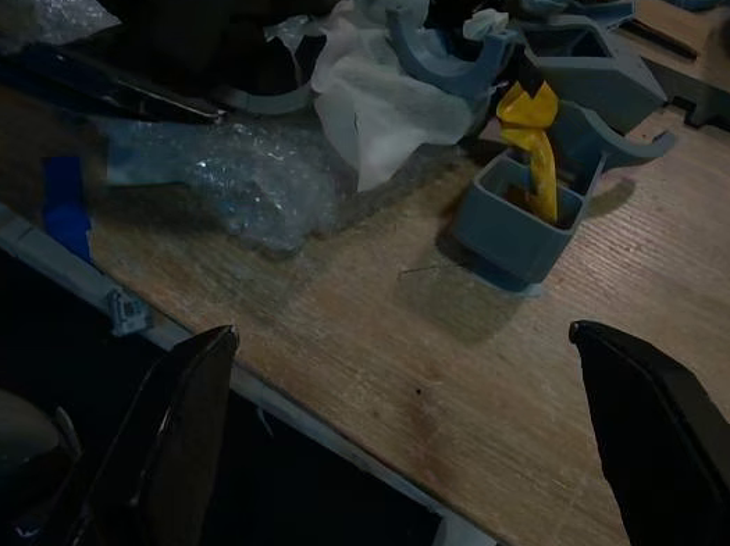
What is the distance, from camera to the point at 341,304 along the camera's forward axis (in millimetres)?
240

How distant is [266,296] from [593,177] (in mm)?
153

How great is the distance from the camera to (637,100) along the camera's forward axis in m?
0.287

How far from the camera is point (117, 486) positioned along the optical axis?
65 mm

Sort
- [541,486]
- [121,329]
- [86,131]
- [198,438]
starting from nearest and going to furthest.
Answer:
[198,438], [541,486], [86,131], [121,329]

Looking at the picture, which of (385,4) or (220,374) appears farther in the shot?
(385,4)

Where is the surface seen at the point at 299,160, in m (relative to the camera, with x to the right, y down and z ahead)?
(-0.027, -0.046, 0.229)

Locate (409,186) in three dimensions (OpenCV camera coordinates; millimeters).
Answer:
(22, -42, 274)

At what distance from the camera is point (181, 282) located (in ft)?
0.785

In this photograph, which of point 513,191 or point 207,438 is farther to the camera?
point 513,191

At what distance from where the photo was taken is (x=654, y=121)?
333 millimetres

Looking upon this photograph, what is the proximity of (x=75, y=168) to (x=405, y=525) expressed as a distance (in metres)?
0.762

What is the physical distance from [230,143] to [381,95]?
0.215ft

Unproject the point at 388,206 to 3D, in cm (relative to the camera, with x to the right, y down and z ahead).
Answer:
(1.1, -3.2, 27.3)

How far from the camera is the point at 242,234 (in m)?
0.240

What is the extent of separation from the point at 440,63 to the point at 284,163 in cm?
8.5

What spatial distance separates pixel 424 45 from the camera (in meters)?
0.250

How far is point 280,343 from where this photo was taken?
22.8 centimetres

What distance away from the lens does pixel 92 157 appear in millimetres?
275

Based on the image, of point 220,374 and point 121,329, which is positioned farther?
point 121,329

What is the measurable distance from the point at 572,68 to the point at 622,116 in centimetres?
5.0

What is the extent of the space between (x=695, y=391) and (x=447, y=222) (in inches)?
7.57

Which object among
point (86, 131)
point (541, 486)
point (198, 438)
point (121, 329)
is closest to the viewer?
point (198, 438)
